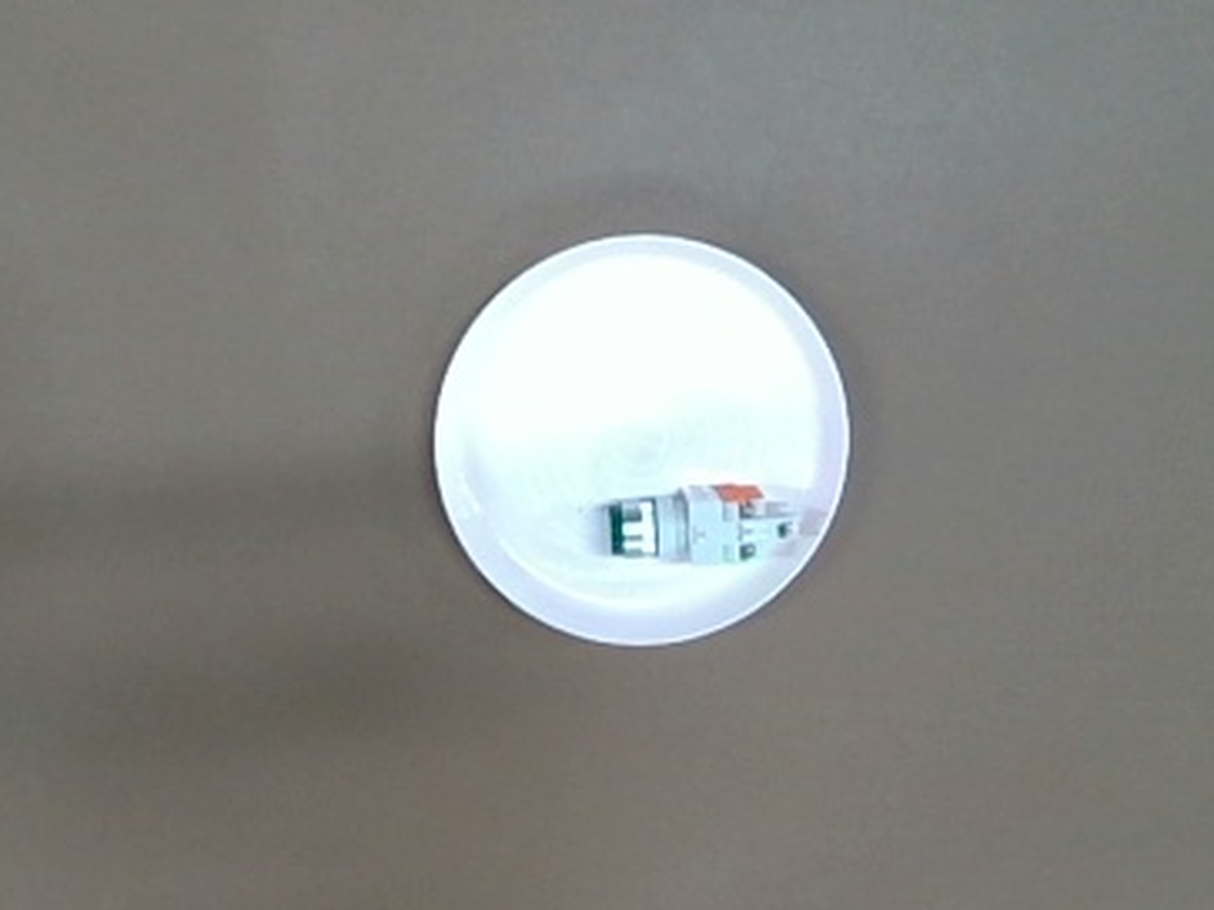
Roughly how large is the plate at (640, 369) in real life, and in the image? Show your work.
True size ≈ 18.5 cm
Edges: (436, 439), (847, 439)
Size in pixels = 847 - 436 = 411 px
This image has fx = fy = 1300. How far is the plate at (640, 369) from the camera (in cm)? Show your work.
Distance = focal length · true size / size in pixels = 1300 · 18.5 / 411 = 58.5 cm
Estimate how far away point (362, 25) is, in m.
0.57
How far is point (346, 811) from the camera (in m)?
0.63
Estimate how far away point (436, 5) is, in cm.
56.4
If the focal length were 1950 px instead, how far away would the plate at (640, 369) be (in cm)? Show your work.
Distance = focal length · true size / size in pixels = 1950 · 18.5 / 411 = 87.8 cm
